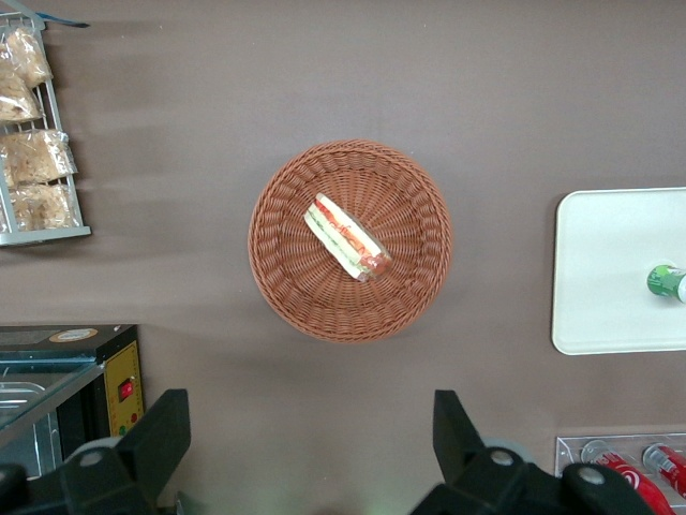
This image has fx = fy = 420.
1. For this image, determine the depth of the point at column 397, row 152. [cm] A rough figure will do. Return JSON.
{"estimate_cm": 56}
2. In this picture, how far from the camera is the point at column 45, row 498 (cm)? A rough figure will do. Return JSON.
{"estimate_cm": 9}
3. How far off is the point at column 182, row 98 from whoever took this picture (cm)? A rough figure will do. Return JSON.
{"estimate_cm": 59}
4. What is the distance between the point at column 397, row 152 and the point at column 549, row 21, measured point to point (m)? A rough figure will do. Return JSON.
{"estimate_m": 0.29}
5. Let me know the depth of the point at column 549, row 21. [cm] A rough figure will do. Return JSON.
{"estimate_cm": 58}
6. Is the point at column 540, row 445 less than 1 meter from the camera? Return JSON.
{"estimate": true}
